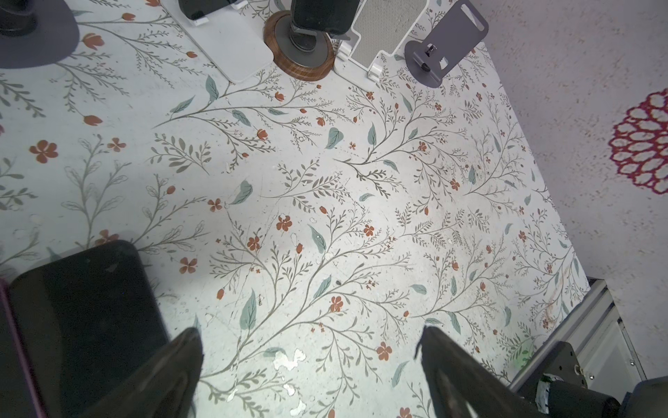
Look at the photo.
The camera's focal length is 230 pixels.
Pixel <493, 24> lies at roughly 0.53 meters from the camera.
Pixel <510, 222> lies at roughly 0.39 meters from the camera.
Pixel <318, 94> lies at roughly 0.30 meters from the camera.
Pixel <569, 153> lies at roughly 0.47 meters from the camera.
Pixel <319, 70> lies at roughly 0.30 meters from the camera.
Pixel <586, 218> lies at roughly 0.47 meters from the camera.
The camera sees pixel <199, 158> at a depth of 0.23 meters.
